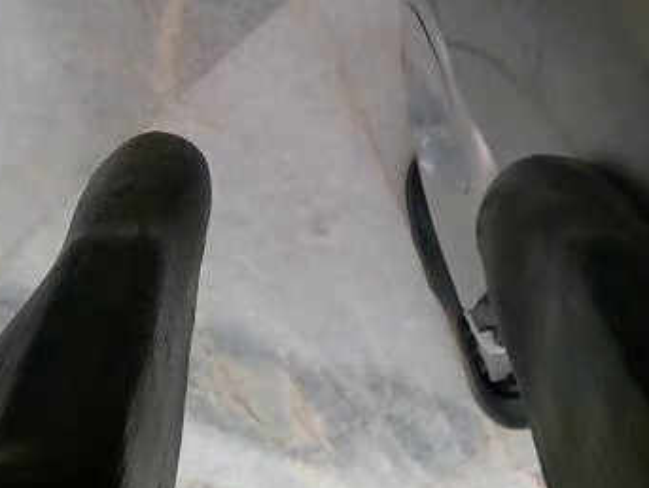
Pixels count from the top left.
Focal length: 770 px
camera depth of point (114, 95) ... 51.3 cm
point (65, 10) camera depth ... 50.3 cm
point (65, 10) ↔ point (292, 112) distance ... 17.1 cm
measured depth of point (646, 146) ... 8.5 cm
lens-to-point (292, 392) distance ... 54.4 cm
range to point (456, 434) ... 53.9 cm
